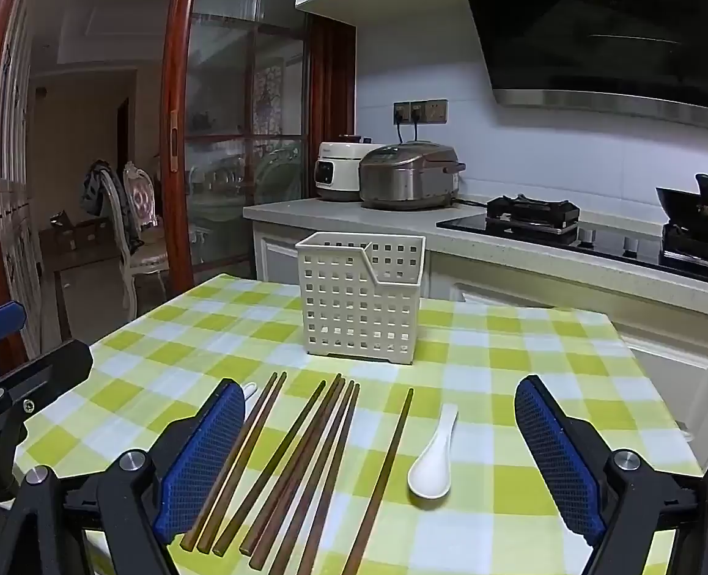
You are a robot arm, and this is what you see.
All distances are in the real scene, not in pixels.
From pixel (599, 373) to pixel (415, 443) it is 0.282 m.
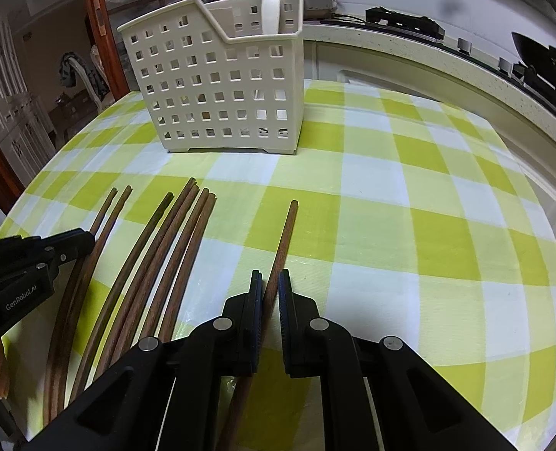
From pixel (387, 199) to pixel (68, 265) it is 0.273 m.
